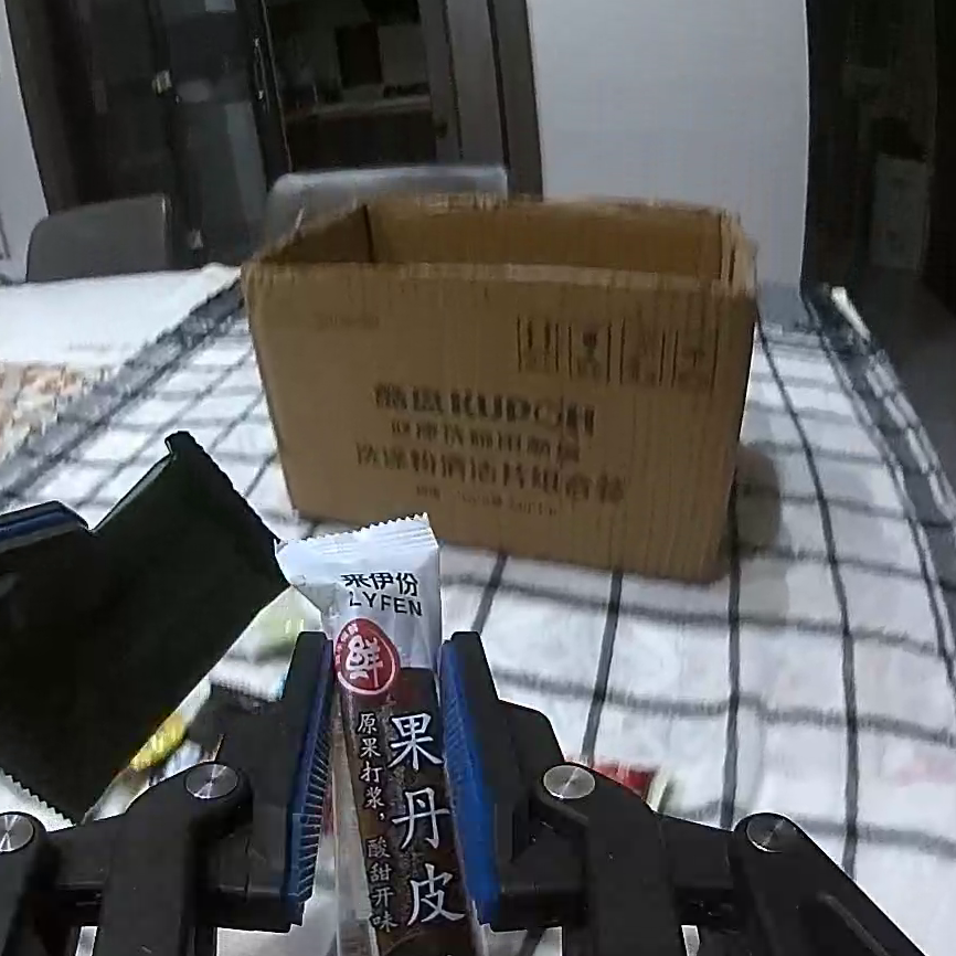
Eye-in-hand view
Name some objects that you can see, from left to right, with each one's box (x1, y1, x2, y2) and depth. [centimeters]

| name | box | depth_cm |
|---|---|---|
| gray chair | [25, 194, 173, 283] | 98.1 |
| brown cardboard box | [243, 196, 756, 578] | 27.2 |
| gray chair | [264, 163, 508, 243] | 88.6 |

